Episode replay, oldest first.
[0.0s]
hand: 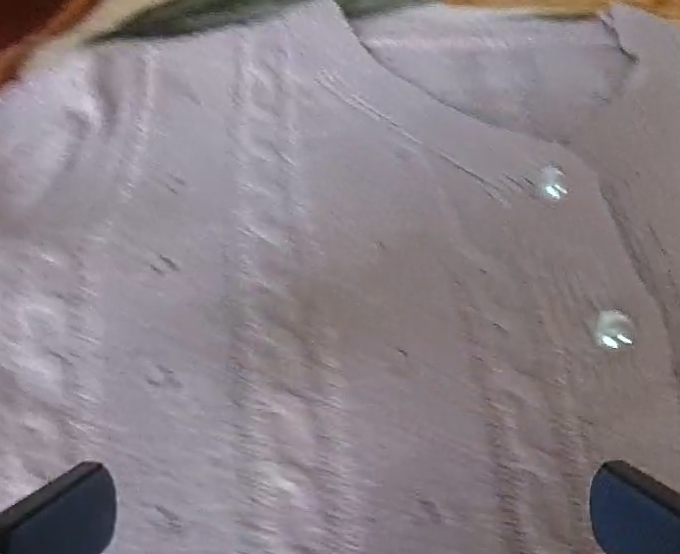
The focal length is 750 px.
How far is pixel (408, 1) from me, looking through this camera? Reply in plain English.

Roughly 0.433 metres from the viewpoint.

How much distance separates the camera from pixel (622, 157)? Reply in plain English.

I'd estimate 0.284 metres.

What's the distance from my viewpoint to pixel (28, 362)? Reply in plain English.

The depth is 0.227 metres.

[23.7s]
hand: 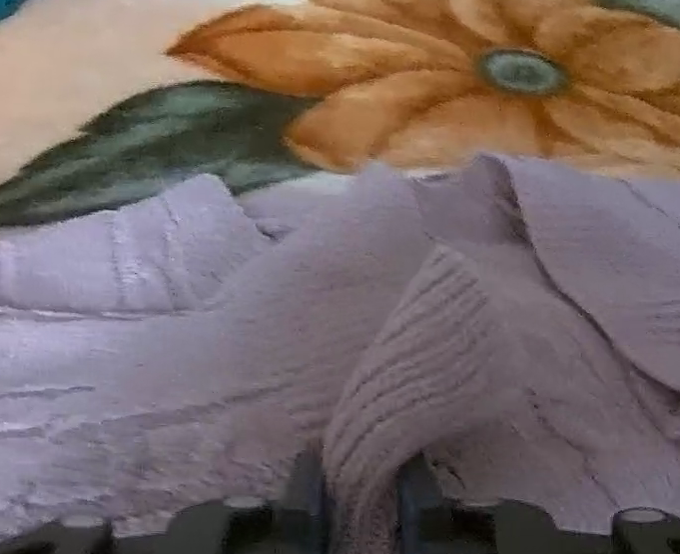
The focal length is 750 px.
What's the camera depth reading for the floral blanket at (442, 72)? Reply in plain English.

Roughly 0.544 metres.

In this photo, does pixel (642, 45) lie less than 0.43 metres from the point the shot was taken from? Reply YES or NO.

NO

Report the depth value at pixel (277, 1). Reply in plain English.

I'd say 0.594 metres.

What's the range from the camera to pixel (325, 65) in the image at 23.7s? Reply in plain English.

Approximately 0.535 metres.

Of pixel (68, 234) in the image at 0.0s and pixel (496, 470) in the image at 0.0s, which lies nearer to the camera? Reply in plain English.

Pixel (496, 470) in the image at 0.0s, I think.

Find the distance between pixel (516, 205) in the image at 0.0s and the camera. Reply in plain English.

Close to 0.267 metres.

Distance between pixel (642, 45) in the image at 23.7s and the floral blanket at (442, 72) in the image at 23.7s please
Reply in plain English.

My estimate is 0.233 metres.

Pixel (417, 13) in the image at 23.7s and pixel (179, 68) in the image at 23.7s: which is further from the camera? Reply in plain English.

It would be pixel (417, 13) in the image at 23.7s.

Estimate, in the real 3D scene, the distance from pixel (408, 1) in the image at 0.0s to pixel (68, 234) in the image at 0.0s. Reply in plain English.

Close to 0.267 metres.

